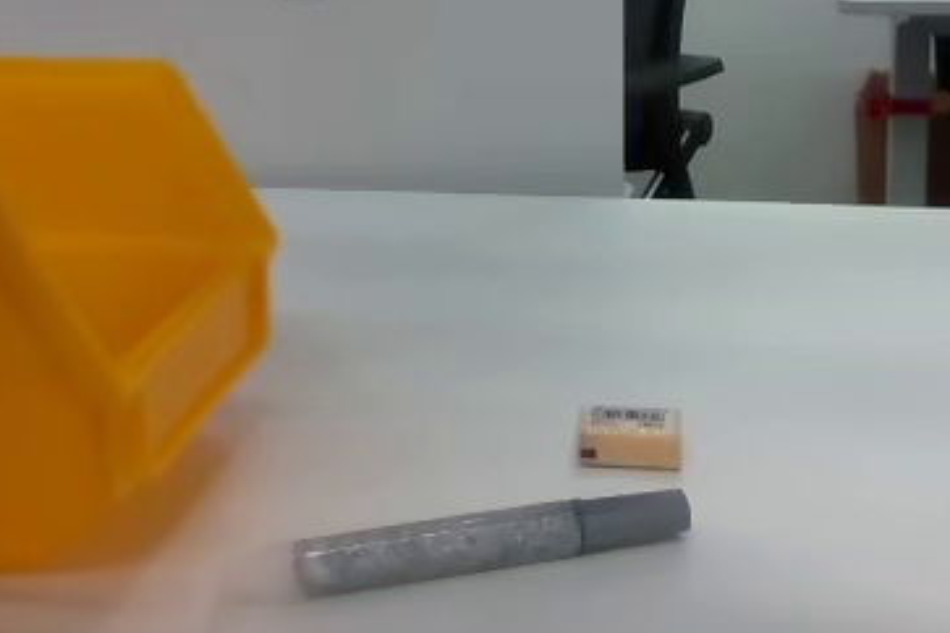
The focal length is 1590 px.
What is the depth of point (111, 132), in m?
0.527
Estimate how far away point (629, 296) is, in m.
0.645
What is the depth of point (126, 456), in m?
0.411
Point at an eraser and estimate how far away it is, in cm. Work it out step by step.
Pixel: (632, 438)
Edge pixels: (578, 435), (680, 440)
Size in the image = sqrt((680 - 578)**2 + (440 - 435)**2) = 102 px
Physical size ~ 3.1 cm
Depth = focal length * physical size / size in the image = 1590 * 3.1 / 102 = 48.3 cm
